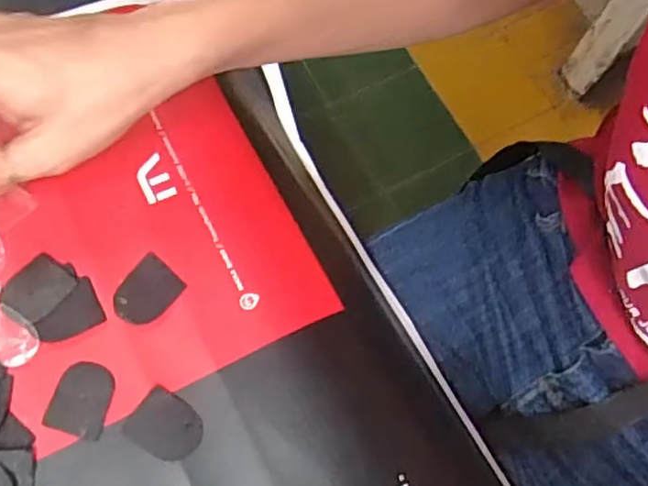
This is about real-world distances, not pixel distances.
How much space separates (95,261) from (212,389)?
0.296 feet

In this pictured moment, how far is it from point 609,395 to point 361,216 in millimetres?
738

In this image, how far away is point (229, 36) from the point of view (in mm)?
322

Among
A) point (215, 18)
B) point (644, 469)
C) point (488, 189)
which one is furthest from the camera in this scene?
point (488, 189)

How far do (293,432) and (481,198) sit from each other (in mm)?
281

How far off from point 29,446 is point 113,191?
5.28 inches

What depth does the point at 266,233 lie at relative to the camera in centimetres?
37.5

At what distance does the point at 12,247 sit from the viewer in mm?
353

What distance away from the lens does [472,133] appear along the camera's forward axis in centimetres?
131.2

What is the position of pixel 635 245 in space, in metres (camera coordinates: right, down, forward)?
(0.156, 0.001, 0.336)

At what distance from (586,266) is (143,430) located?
29.2 cm

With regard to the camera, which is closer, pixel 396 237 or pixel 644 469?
pixel 644 469

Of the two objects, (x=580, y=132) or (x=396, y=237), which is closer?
(x=396, y=237)

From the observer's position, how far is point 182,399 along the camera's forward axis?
1.116 ft

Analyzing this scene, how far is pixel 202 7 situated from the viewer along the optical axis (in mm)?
322

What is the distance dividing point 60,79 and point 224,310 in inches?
5.35

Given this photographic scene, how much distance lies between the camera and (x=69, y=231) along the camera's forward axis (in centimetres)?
36.1

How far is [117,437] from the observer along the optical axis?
332 mm

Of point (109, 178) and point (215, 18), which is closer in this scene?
point (215, 18)

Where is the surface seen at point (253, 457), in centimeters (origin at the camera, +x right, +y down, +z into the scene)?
(-3.4, 10.4, 33.4)

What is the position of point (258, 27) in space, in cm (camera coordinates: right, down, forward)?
(-3.1, -10.4, 33.0)

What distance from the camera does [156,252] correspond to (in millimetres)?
362

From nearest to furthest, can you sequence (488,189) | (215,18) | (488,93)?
(215,18)
(488,189)
(488,93)
